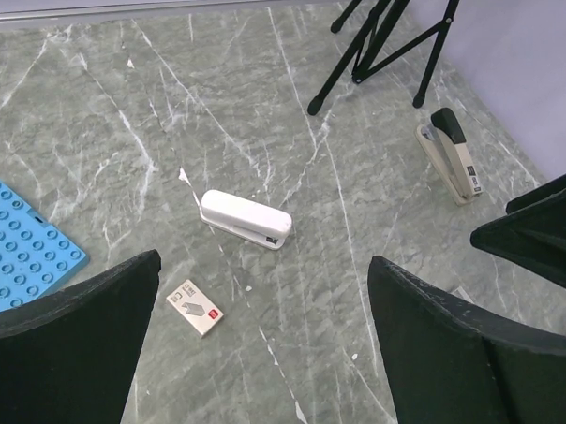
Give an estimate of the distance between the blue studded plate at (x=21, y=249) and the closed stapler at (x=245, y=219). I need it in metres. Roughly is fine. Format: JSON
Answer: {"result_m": 0.22}
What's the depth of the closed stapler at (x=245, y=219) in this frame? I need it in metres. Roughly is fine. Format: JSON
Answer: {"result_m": 0.40}
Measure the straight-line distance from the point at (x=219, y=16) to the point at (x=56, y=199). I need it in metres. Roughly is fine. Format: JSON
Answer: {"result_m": 0.41}
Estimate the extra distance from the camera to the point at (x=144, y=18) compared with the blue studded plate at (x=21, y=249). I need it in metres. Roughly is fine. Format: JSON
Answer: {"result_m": 0.22}
